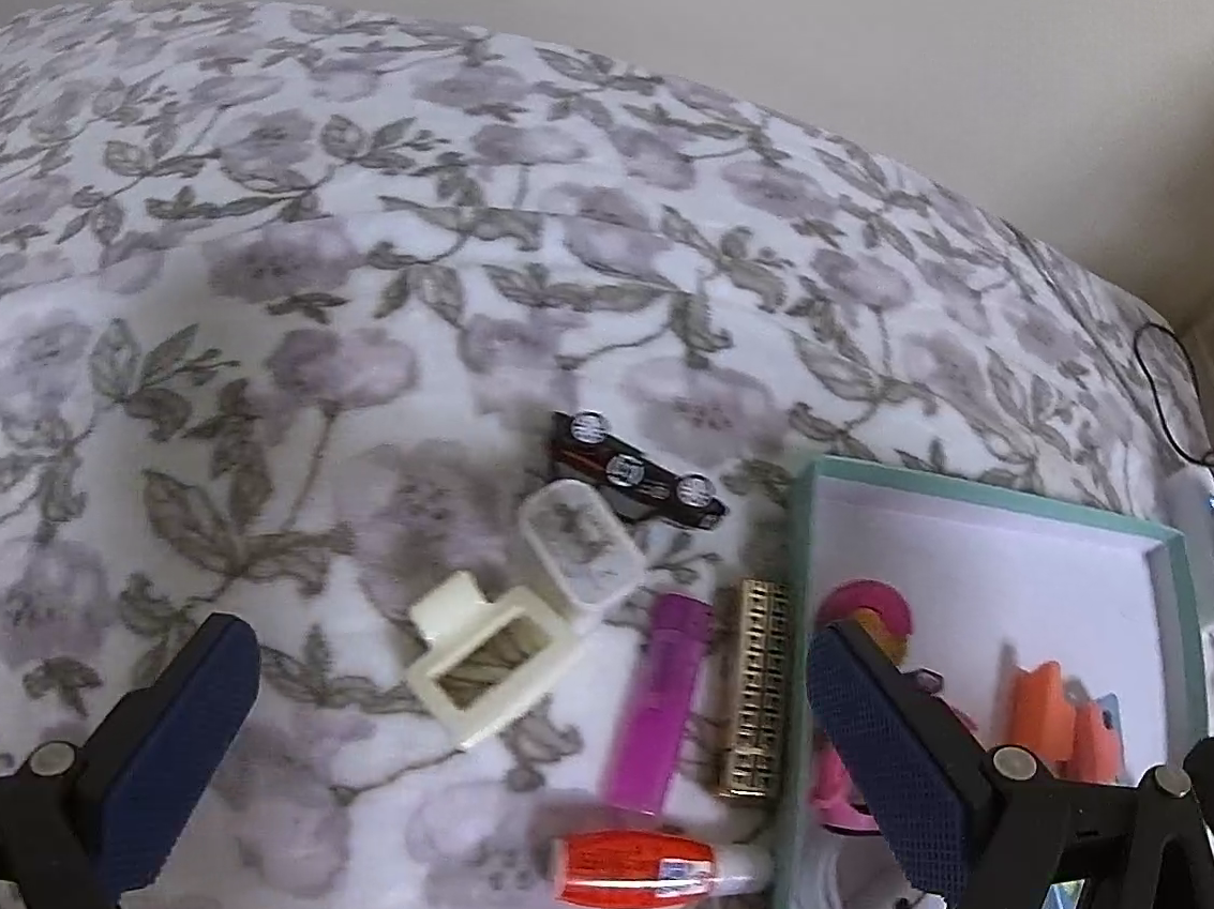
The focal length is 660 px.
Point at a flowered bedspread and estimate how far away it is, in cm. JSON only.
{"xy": [179, 313], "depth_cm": 27.6}
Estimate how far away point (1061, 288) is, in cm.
38.2
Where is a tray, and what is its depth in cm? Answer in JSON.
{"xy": [1030, 578], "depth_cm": 25.3}
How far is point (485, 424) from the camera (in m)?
0.268
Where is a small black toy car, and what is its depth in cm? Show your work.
Pixel: (643, 491)
Endpoints: (552, 432), (714, 526)
Span in the image = √((714 - 552)² + (526 - 432)²) = 187 px
Physical span ≈ 6.7 cm
Depth = focal length × physical span / span in the image = 660 × 6.7 / 187 = 23.6 cm
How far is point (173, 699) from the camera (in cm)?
7.8
